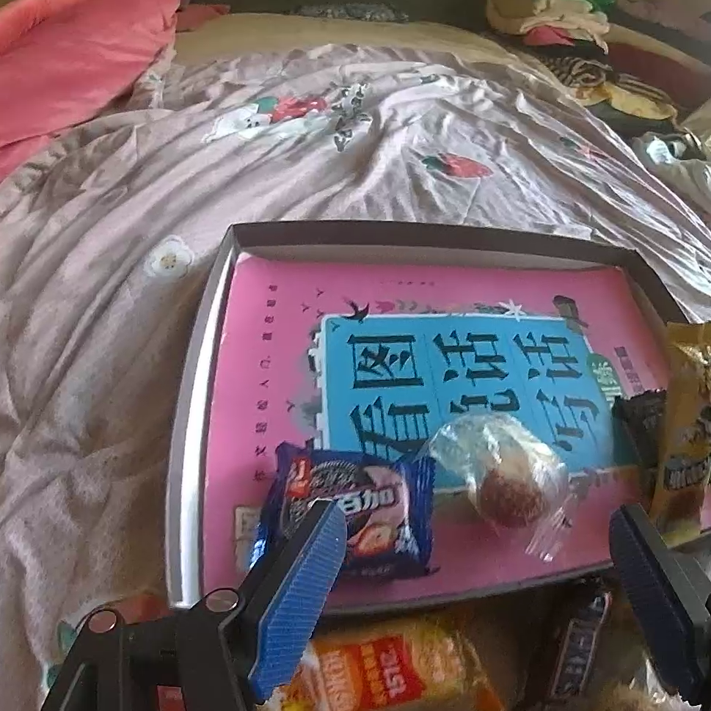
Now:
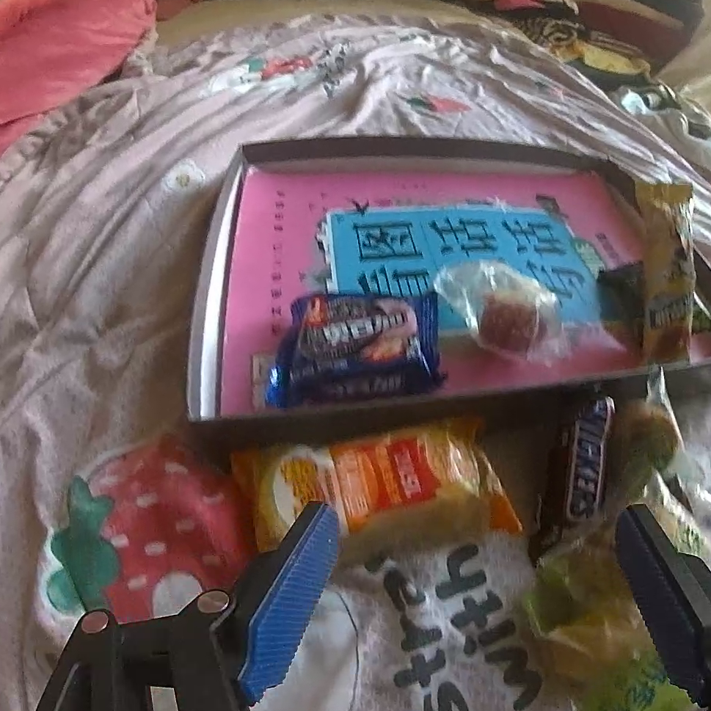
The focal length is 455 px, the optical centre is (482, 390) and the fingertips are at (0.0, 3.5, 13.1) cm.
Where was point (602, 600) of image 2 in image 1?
out of view
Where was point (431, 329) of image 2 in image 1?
[424, 498]
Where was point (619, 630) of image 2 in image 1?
out of view
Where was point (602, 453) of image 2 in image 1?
[594, 642]
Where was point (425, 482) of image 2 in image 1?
[410, 682]
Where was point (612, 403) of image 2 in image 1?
[610, 596]
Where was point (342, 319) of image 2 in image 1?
[328, 491]
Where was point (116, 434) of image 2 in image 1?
[99, 582]
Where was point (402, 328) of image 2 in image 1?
[392, 509]
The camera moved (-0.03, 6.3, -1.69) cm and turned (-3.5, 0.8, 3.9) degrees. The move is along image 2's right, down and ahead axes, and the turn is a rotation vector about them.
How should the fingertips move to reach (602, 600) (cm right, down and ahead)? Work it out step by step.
Same point in image 1: out of view, so can't triangulate
Estimated depth ~ 15.4 cm
Right of the camera ~ 4.5 cm
Down from the camera ~ 7.9 cm
From the fingertips = (right, down, depth) - fingertips = (4.5, 7.9, 15.4) - (0.0, 3.5, 13.1) = (4.5, 4.4, 2.3) cm
Between the fingers? no
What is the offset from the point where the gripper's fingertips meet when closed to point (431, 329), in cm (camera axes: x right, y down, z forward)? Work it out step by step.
Same point in image 1: (424, 498)
Lens distortion: small
Without the rotation = (424, 498) rotated by (3.5, -0.8, -3.9) degrees = (425, 473)
Disparity in y = 473 - 329 = 144 px
Pixels from centre = 473 - 390 = 83 px
Depth = (focal length * move down - pixels from centre * move ahead) / disparity = (455 * 6.3 - 83 * (-1.69)) / 144 = (2866.5 - (-140.27)) / 144 = 3006.77 / 144 = 20.9 cm
Right of the camera = (x - centre x) * depth / focal length = (431 - 482) * 20.9 / 455 = -2.3 cm
Down from the camera = (y - centre y) * depth / focal length = (329 - 390) * 20.9 / 455 = -2.8 cm
From the fingertips = (right, down, depth) - fingertips = (-2.3, -2.8, 20.9) - (0.0, 3.5, 13.1) = (-2.3, -6.3, 7.8) cm
Between the fingers? no
